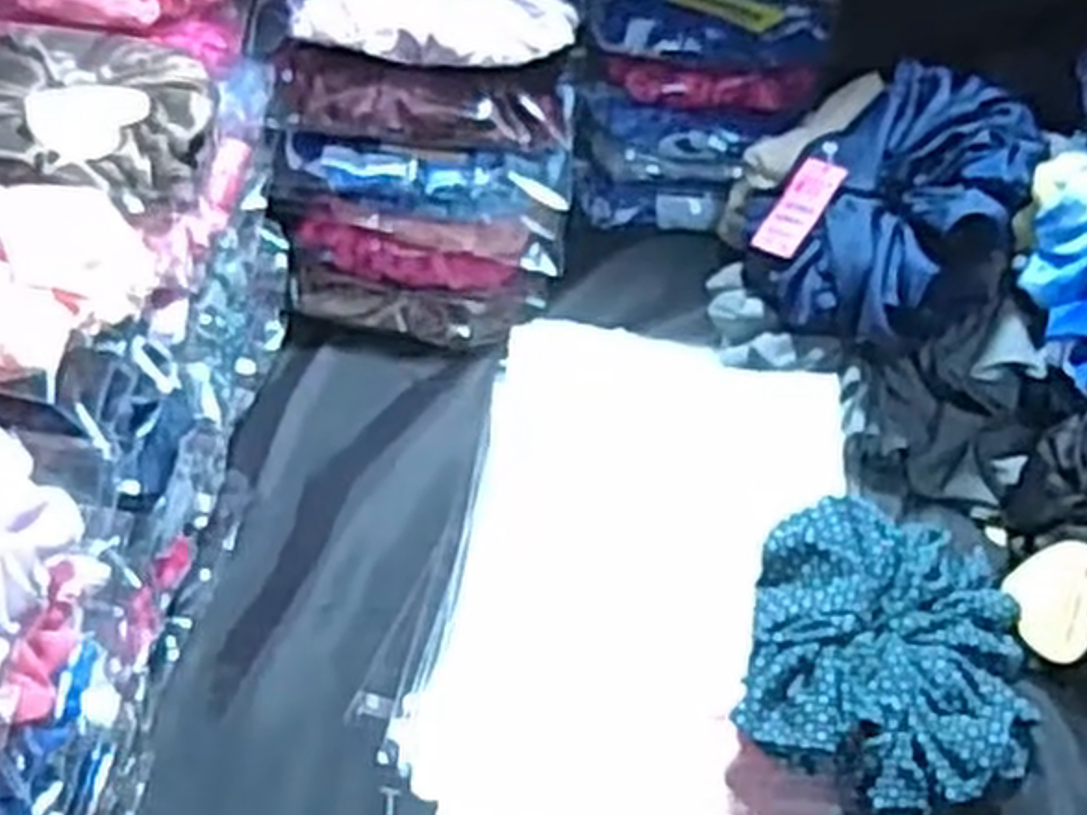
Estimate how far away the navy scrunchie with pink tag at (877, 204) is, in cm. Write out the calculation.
Edges: (991, 84), (802, 337)
Physical size ≈ 14.1 cm
Size in the image = √((991 - 802)² + (337 - 84)²) = 316 px
Focal length ≈ 1370 px
Depth = focal length × physical size / size in the image = 1370 × 14.1 / 316 = 61.1 cm
